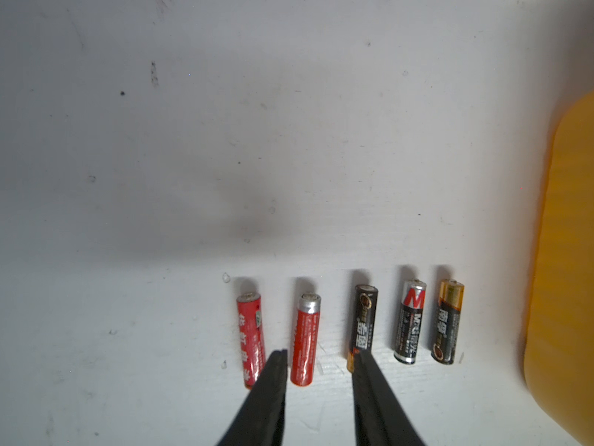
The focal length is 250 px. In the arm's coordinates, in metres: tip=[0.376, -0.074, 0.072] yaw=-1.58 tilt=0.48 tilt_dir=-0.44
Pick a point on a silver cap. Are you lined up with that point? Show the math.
Silver cap: at (310, 303)
Spot straight below the gripper: (305, 312)
Offset right in the picture ≈ 0.003 m
Offset up in the picture ≈ 0.004 m
Picture right, in the arm's axes = (cos(yaw), sin(yaw)) = (cos(-1.58), sin(-1.58)) = (-0.009, -1.000)
Picture up, in the arm's axes = (-sin(yaw), cos(yaw)) = (1.000, -0.009)
Move = offset right × picture right + offset up × picture up = 0.003 × (-0.009, -1.000) + 0.004 × (1.000, -0.009) = (0.004, -0.003) m
New position = tip + move = (0.376, -0.074) + (0.004, -0.003) = (0.380, -0.077) m
Distance to move = √(0.004² + (-0.003)²) = 0.005 m
Lined up (within 0.02 m)? 0.005 < 0.02, so yes
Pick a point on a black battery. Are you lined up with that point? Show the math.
Black battery: at (363, 324)
Spot straight below the gripper: (305, 312)
Offset right in the picture ≈ 0.035 m
Offset up in the picture ≈ -0.009 m
Picture right, in the arm's axes = (cos(yaw), sin(yaw)) = (cos(-1.58), sin(-1.58)) = (-0.009, -1.000)
Picture up, in the arm's axes = (-sin(yaw), cos(yaw)) = (1.000, -0.009)
Move = offset right × picture right + offset up × picture up = 0.035 × (-0.009, -1.000) + (-0.009) × (1.000, -0.009) = (-0.009, -0.035) m
New position = tip + move = (0.376, -0.074) + (-0.009, -0.035) = (0.367, -0.109) m
Distance to move = √((-0.009)² + (-0.035)²) = 0.036 m
Lined up (within 0.02 m)? 0.036 ≥ 0.02, so no
